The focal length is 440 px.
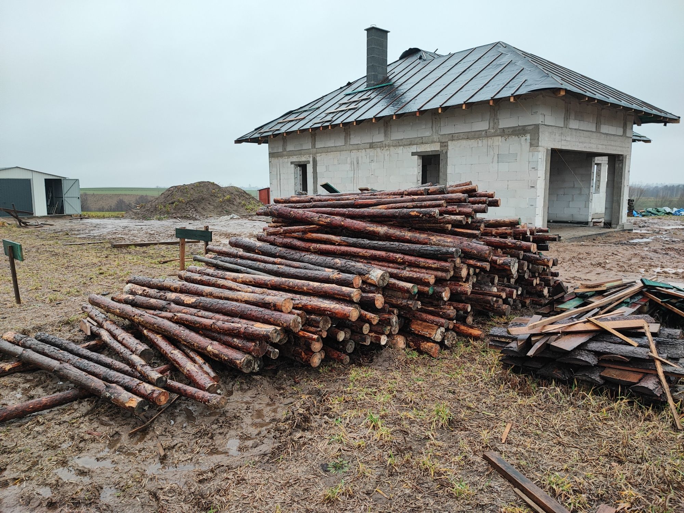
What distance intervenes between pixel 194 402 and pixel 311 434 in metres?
1.43

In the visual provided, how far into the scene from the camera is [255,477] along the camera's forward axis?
3.48 metres

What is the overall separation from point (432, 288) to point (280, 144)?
1761 cm

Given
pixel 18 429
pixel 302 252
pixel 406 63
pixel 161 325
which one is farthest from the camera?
pixel 406 63

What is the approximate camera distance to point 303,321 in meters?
5.04

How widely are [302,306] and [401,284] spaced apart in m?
1.37

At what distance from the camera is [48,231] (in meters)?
22.3

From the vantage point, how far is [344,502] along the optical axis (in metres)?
3.22

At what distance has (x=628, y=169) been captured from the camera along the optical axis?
1852cm

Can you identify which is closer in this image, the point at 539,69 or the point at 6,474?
the point at 6,474

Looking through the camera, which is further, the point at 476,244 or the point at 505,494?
the point at 476,244

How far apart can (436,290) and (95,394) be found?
4214 mm

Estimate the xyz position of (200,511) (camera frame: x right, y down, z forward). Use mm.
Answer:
(-1022, 1849, 3162)

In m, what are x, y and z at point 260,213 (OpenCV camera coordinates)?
(-1.50, -0.79, 8.05)

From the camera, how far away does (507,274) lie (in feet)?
22.7

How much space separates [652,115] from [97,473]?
21.2m

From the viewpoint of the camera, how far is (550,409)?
435 centimetres

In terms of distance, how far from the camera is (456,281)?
6289 millimetres

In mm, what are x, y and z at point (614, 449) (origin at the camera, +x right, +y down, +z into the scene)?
(2281, 1619, 3656)

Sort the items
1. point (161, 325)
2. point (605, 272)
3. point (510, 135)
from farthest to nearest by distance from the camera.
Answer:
point (510, 135)
point (605, 272)
point (161, 325)

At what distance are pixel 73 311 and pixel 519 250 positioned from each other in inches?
302

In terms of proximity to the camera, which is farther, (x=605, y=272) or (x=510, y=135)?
(x=510, y=135)

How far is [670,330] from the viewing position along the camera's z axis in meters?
4.86
